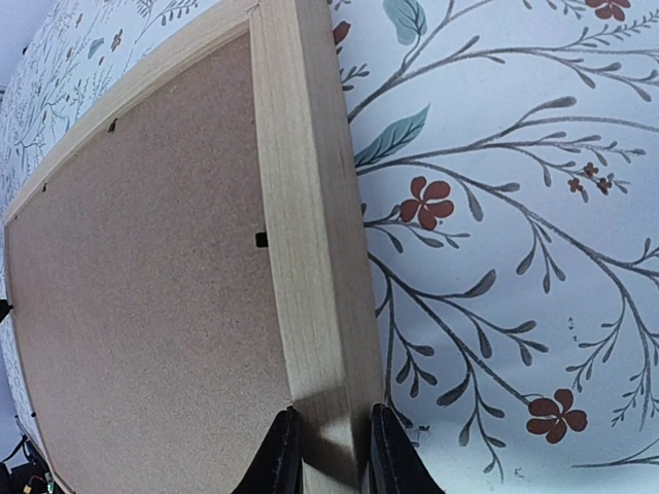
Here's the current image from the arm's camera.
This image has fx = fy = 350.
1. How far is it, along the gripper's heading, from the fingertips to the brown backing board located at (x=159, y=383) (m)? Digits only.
0.047
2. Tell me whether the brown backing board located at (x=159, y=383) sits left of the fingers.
Yes
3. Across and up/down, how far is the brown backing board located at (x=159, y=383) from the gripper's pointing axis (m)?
left 0.088 and down 0.041
